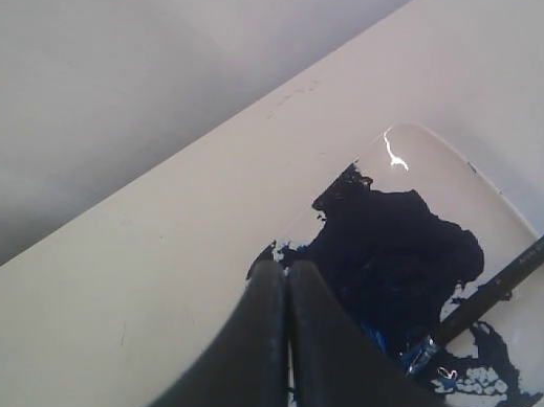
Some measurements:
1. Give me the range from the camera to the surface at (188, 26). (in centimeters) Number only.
65.0
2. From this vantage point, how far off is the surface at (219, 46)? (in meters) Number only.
0.681
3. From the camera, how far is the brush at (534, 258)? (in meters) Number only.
0.311
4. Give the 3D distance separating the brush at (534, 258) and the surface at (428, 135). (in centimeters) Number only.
14.8
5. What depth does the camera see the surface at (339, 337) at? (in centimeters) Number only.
8.6
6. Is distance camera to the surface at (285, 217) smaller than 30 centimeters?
No.
